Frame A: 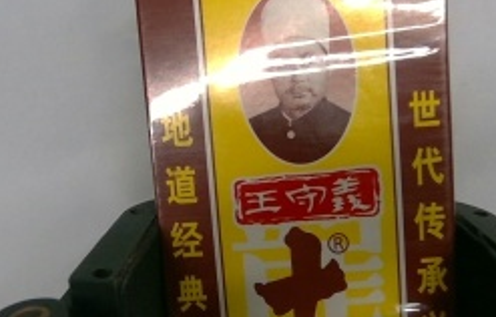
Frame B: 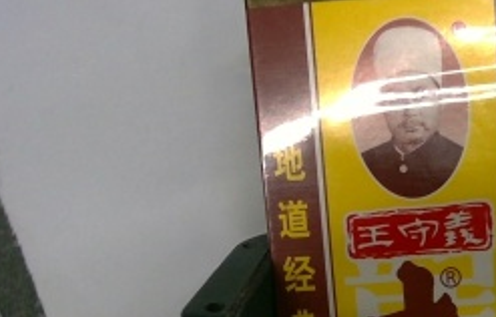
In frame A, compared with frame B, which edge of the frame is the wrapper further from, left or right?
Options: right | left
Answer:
right
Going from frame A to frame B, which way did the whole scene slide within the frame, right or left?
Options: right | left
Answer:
right
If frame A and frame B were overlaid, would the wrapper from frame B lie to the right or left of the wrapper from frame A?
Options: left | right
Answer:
right
